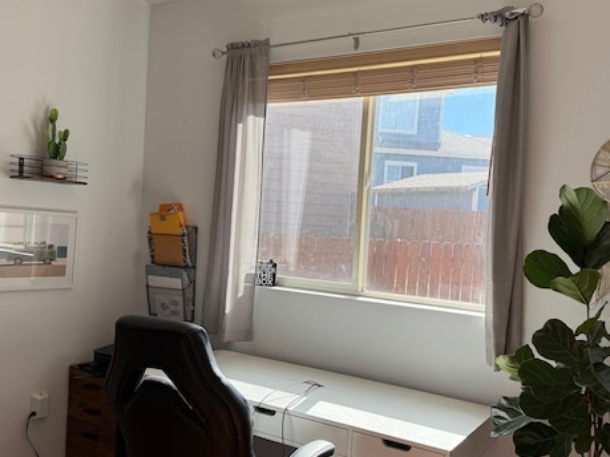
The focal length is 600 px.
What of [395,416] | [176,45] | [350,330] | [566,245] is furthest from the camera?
[176,45]

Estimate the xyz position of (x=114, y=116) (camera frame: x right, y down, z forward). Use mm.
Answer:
(-1071, -633, 3450)

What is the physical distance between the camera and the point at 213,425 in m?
1.69

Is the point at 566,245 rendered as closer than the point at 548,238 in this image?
Yes

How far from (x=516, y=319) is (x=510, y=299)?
82 mm

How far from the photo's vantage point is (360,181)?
9.52ft

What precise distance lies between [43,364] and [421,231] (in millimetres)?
2060

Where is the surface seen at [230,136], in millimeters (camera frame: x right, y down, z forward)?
(-383, -475, 3131)

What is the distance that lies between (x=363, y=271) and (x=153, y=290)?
1.26m

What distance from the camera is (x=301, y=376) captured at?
9.03 feet

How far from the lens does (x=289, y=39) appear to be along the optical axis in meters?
3.07

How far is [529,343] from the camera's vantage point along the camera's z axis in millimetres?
2384

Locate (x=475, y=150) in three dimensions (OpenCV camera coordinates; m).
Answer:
(0.74, -0.34, 2.61)

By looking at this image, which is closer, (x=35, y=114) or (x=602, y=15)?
(x=602, y=15)

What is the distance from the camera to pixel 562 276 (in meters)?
1.87

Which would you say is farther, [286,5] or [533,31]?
[286,5]

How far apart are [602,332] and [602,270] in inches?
17.1

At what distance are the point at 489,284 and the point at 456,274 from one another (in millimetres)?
257

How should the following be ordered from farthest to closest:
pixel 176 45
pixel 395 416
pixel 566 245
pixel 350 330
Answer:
pixel 176 45, pixel 350 330, pixel 395 416, pixel 566 245

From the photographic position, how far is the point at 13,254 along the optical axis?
2.97m

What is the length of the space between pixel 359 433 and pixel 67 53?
2.41 metres

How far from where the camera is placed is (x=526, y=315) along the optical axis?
2391 millimetres

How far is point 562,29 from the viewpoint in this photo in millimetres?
2346
